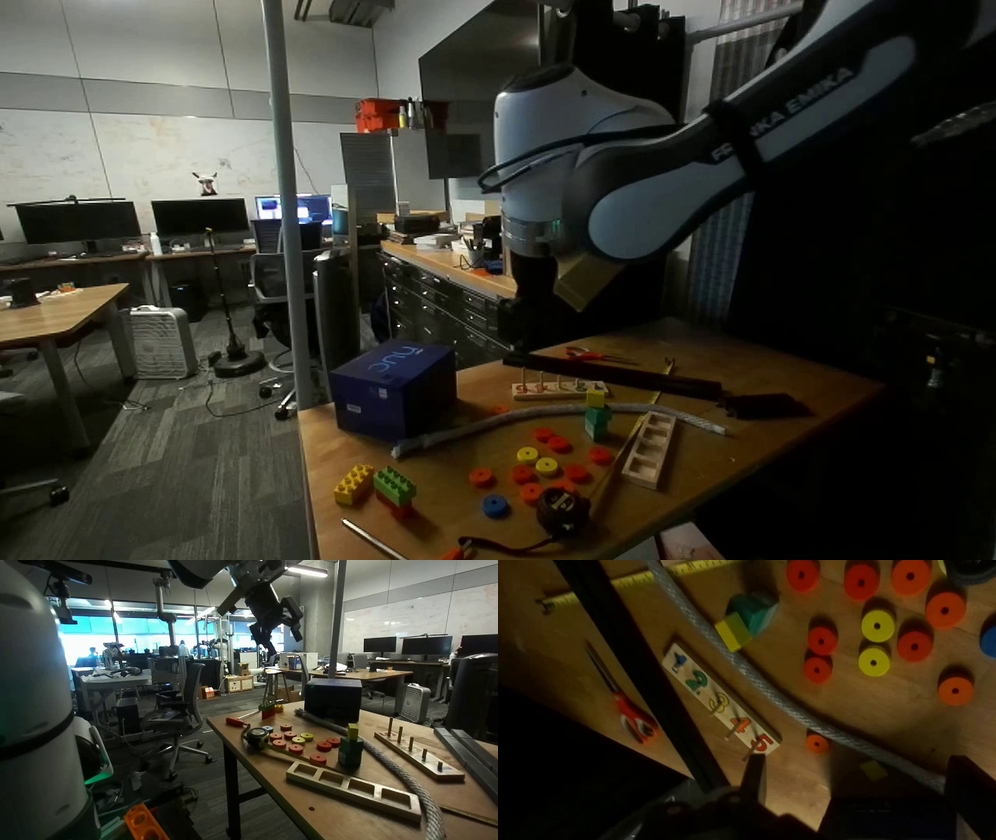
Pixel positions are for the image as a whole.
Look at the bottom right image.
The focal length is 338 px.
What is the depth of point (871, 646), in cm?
38.5
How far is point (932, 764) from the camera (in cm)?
45.1
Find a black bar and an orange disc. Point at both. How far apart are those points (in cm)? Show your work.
Black bar: at (645, 673), depth: about 54.0 cm
Orange disc: at (812, 747), depth: about 50.7 cm
Offset across the image: about 28.9 cm
Depth offset = 54.0 - 50.7 = 3.3 cm
Total distance = sqrt(offset across the image^2 + depth offset^2) = sqrt(28.9^2 + 3.3^2) = 29.1 cm
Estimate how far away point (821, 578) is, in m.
0.366
